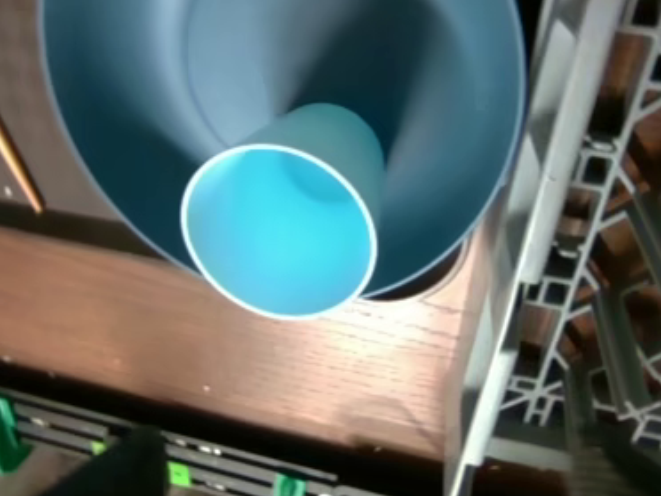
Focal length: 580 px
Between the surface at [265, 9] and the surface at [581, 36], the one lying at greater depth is the surface at [265, 9].
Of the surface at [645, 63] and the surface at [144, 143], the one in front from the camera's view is the surface at [645, 63].
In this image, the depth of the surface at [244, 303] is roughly 23 cm.
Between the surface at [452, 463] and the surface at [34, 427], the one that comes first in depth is the surface at [452, 463].
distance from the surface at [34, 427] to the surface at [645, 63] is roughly 47 cm
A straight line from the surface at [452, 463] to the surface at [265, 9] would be 22 cm long.
